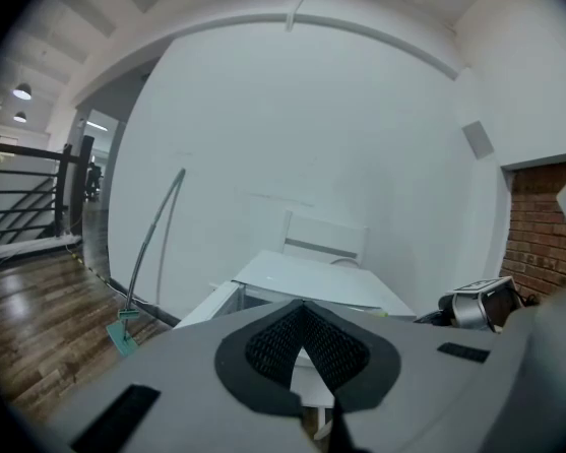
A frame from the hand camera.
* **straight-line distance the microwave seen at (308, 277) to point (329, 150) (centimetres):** 52
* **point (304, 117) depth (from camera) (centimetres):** 60
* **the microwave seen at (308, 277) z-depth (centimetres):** 41
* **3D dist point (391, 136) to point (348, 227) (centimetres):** 49
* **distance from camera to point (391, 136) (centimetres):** 55
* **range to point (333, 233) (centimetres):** 60
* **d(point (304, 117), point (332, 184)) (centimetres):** 34
